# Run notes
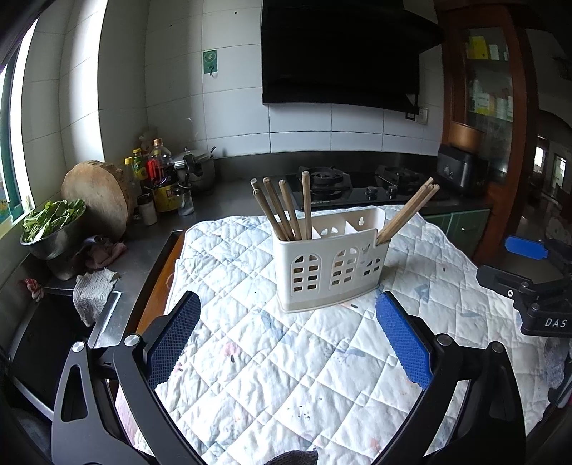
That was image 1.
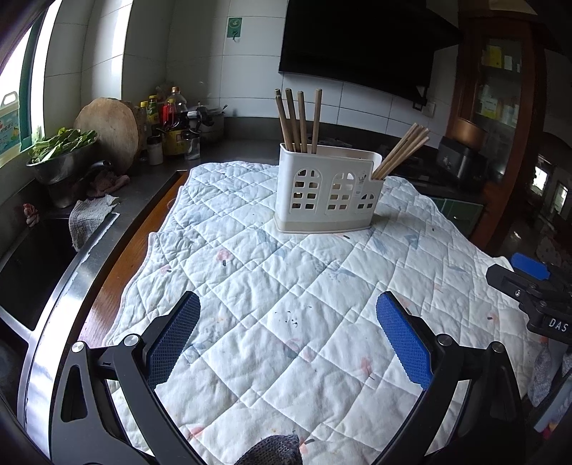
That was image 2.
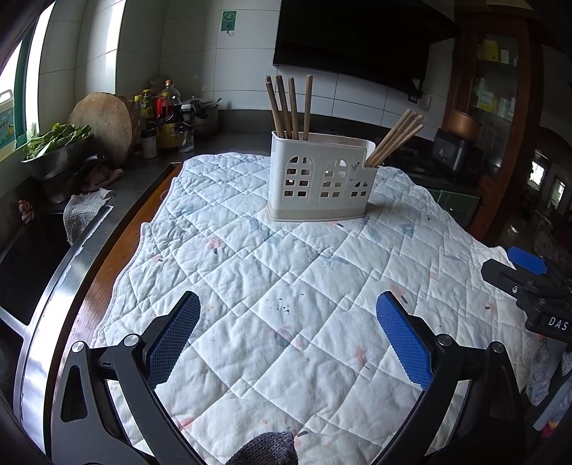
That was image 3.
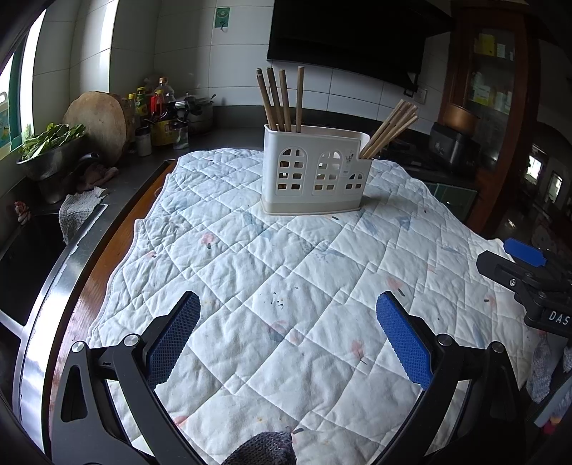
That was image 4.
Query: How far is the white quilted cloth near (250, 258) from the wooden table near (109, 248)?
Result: 24.9 cm.
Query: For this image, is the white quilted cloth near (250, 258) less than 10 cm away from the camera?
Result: No.
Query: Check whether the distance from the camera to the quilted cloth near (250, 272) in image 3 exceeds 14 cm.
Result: Yes.
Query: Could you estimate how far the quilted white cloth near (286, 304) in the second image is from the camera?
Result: 26.2 cm.
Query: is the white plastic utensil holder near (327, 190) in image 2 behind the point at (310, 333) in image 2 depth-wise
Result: Yes.
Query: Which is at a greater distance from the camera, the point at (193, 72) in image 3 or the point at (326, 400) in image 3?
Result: The point at (193, 72) in image 3.
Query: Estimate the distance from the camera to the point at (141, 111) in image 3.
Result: 63.9 cm.
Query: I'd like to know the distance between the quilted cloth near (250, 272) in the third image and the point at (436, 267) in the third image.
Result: 31.2 cm.
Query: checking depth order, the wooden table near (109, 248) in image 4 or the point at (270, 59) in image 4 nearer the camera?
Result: The wooden table near (109, 248) in image 4.
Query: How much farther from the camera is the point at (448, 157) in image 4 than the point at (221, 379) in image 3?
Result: 74.7 cm.
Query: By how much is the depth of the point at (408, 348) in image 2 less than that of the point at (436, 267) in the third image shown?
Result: 25.1 cm.
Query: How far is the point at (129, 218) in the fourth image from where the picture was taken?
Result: 34.8 cm.
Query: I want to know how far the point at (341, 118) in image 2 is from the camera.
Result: 111.3 cm.
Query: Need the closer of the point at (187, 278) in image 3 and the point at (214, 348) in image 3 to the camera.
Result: The point at (214, 348) in image 3.
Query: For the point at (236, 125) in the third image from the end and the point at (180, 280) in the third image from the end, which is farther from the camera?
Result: The point at (236, 125) in the third image from the end.
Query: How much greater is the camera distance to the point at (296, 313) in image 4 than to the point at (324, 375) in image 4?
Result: 5.5 cm.
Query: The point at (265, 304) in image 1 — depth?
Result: 37.4 cm.
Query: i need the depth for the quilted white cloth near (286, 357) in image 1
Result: 27.9 cm.
